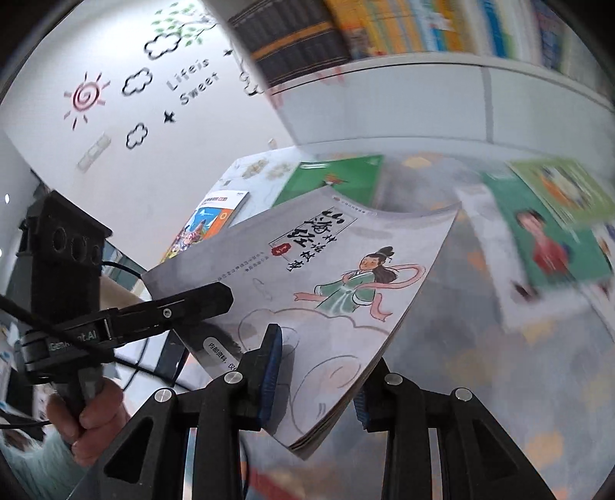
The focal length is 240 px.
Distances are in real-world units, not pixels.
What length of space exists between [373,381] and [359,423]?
0.17m

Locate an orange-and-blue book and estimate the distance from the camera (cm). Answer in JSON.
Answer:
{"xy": [207, 221], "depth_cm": 53.4}

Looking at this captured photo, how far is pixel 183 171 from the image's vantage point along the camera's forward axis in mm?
1330

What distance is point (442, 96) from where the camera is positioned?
0.993ft

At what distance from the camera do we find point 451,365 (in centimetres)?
19.0

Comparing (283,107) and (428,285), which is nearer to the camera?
(428,285)

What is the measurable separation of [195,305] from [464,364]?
0.24 meters

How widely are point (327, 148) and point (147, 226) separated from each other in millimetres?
1291

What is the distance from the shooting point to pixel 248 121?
64.68 inches

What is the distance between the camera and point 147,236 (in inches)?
49.32

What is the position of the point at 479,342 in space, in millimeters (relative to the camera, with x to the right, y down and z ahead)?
(170, 71, 187)

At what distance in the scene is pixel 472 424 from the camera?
0.05 meters

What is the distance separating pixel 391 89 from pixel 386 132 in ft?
0.35

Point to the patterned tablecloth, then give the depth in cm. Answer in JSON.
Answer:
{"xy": [499, 384], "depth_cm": 15.5}

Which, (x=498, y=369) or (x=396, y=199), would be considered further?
(x=396, y=199)

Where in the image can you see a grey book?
[326,277]

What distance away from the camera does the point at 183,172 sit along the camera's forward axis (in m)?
1.34

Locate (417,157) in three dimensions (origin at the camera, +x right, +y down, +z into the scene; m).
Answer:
(0.199, -0.210, 0.372)

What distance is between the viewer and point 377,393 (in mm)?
69

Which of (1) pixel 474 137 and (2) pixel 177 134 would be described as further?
(2) pixel 177 134
